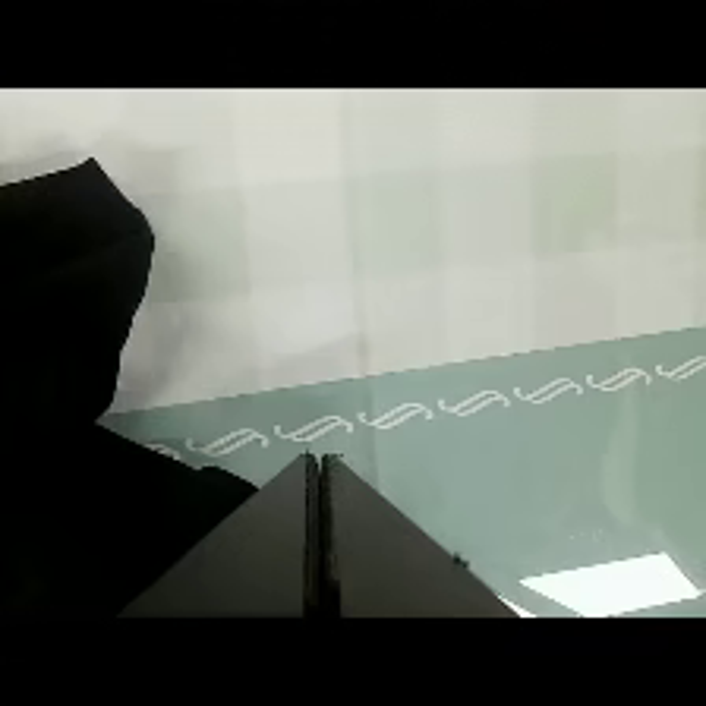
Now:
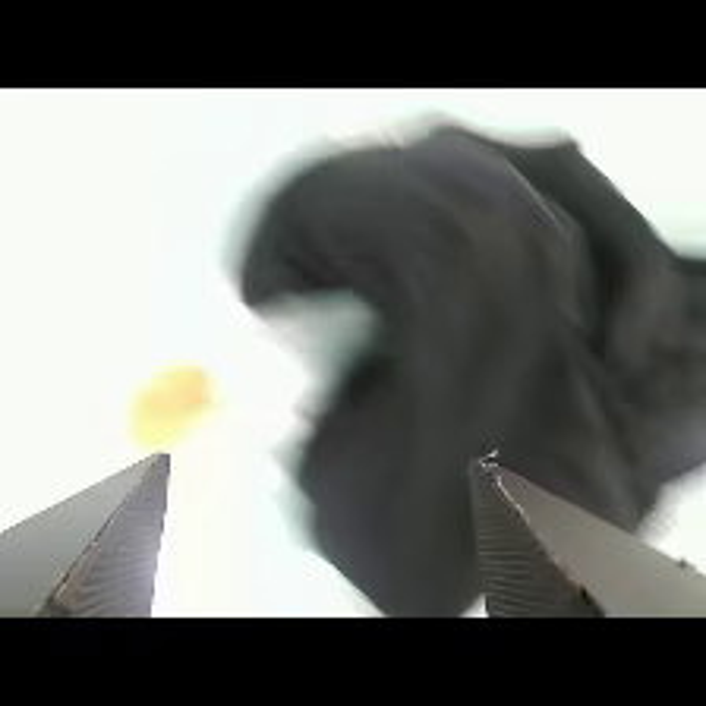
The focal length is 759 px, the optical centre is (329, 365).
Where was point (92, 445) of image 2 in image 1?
out of view
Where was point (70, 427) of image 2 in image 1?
out of view
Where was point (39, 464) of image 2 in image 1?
out of view
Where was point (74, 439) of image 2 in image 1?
out of view
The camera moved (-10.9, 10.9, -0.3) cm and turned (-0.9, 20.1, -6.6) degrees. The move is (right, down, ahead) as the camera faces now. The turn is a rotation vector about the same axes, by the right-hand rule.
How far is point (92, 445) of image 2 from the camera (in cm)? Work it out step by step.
Same point in image 1: out of view, so can't triangulate
Estimated depth: about 27.3 cm
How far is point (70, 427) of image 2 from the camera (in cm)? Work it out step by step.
Same point in image 1: out of view, so can't triangulate
Estimated depth: about 26.7 cm
